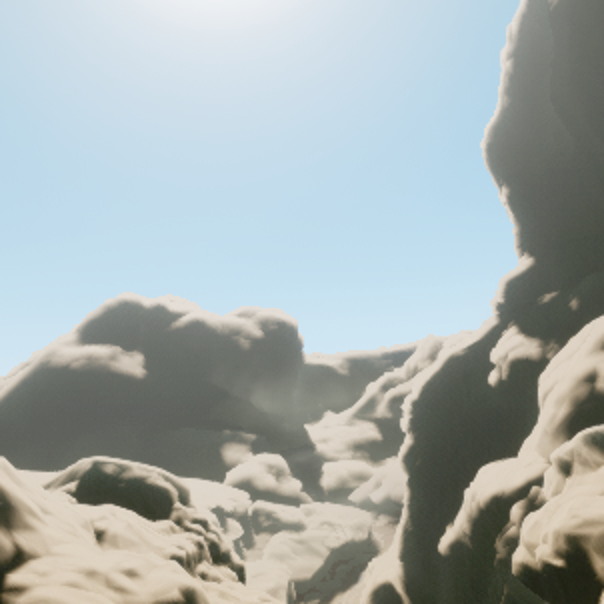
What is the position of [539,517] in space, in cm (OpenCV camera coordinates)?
(714, 650, 1787)

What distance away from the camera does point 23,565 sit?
11175 mm

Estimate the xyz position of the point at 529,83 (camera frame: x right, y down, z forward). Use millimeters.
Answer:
(15161, -14182, 42663)

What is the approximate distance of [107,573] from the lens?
38.6 feet

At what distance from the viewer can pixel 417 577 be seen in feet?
133

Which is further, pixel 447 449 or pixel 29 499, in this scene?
pixel 447 449

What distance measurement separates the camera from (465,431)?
1554 inches

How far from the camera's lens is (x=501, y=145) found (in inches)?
1757

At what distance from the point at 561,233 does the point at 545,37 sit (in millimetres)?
12508

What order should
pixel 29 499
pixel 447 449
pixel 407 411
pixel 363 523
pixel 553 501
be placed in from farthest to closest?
1. pixel 363 523
2. pixel 407 411
3. pixel 447 449
4. pixel 553 501
5. pixel 29 499

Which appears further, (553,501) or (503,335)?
(503,335)

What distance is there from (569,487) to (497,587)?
12785mm

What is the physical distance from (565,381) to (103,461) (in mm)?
20846

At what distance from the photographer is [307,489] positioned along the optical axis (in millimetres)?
74977

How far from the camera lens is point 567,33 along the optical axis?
124 feet

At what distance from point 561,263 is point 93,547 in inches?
1371

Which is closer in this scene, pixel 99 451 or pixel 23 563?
pixel 23 563

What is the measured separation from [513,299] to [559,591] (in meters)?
28.4

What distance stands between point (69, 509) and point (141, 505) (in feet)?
16.2

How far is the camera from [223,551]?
19148 mm

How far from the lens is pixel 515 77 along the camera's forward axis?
142 feet

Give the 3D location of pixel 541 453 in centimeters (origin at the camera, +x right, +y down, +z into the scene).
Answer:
(1146, 727, 2876)

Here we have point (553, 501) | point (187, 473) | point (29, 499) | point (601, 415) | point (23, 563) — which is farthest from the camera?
point (187, 473)
